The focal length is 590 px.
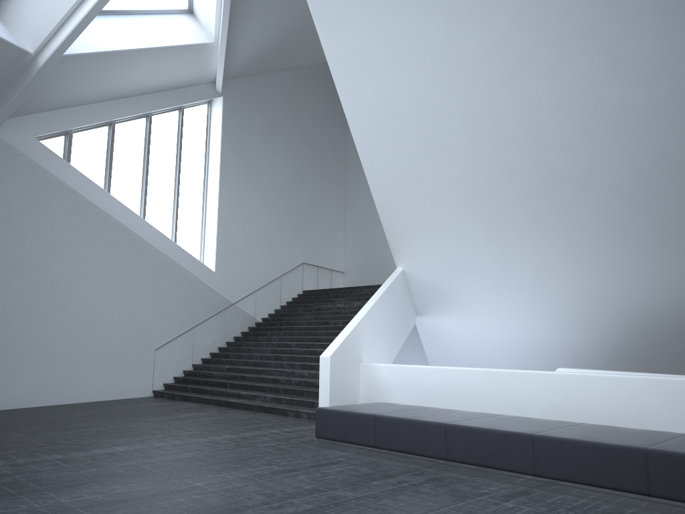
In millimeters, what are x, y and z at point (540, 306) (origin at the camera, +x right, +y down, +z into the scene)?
(4828, 1197, 14440)

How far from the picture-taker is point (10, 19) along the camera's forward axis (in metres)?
11.3

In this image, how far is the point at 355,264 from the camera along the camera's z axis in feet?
85.2

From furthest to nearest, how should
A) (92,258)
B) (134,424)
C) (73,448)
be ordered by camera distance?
(92,258) > (134,424) > (73,448)

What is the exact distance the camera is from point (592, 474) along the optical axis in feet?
19.5

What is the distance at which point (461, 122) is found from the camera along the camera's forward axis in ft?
38.1

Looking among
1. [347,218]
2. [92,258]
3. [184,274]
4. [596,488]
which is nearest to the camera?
[596,488]

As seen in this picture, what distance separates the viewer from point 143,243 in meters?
16.3

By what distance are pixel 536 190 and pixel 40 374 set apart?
37.8ft

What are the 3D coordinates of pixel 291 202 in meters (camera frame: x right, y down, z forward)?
(-1.98, -2.11, 22.96)

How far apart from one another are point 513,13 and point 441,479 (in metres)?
6.98

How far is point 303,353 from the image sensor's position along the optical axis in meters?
16.0

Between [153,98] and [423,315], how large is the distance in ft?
33.9

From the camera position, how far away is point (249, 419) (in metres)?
11.7

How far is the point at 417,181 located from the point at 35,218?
8813 millimetres

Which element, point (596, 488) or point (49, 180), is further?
point (49, 180)

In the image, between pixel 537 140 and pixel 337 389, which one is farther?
pixel 337 389

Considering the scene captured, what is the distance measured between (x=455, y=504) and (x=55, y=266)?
1155cm

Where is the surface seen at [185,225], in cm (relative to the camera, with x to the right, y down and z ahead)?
(-493, -98, 1866)

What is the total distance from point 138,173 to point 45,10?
20.9ft

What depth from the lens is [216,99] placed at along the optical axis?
780 inches

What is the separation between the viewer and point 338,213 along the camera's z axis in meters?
26.3

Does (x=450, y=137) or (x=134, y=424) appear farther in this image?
(x=450, y=137)
